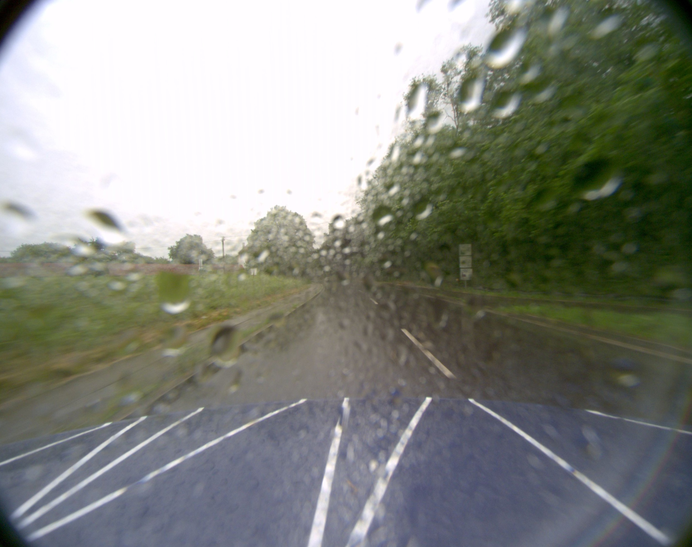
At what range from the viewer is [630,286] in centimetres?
917

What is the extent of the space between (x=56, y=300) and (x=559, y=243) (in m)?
17.9

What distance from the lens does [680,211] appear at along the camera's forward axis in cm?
909

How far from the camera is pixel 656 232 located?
30.7 ft

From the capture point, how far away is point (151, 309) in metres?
7.12

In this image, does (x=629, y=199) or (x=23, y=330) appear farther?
(x=629, y=199)

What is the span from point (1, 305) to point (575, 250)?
18814mm

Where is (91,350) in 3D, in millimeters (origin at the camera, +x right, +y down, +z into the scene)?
(-4956, 1439, 4712)

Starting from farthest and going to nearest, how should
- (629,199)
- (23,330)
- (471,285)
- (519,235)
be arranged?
(471,285), (519,235), (629,199), (23,330)

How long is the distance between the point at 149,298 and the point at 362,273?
4857 centimetres

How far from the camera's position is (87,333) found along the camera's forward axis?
4.96 metres

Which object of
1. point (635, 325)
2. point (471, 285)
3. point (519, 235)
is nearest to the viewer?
point (635, 325)

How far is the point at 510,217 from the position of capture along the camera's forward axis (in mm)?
10748

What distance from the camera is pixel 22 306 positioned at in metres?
5.03

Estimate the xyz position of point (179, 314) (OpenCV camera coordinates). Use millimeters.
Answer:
(-5088, 1158, 7379)

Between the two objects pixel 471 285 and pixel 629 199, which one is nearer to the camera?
pixel 629 199

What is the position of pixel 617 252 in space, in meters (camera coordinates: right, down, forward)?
(11.20, -0.99, 10.08)

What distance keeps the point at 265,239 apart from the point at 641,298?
168 feet

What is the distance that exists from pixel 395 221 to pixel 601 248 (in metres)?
13.0

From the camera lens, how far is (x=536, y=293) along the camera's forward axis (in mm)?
11290

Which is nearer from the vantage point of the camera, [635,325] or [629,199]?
[635,325]

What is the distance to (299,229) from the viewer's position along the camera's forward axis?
187ft

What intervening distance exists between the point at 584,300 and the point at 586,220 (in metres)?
3.25
